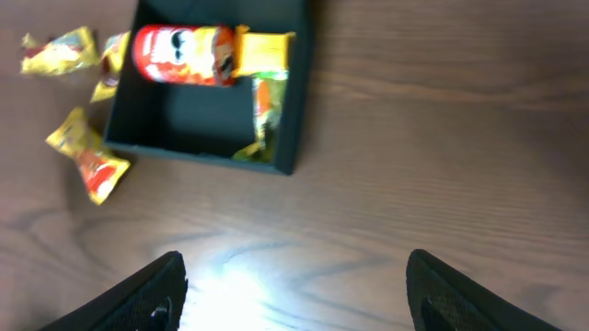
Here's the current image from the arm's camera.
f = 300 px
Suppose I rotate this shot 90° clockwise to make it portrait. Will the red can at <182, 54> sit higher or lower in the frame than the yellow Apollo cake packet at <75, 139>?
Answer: lower
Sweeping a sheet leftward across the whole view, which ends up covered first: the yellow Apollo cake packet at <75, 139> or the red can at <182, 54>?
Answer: the red can
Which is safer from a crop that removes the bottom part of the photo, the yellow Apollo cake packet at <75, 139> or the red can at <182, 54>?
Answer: the red can
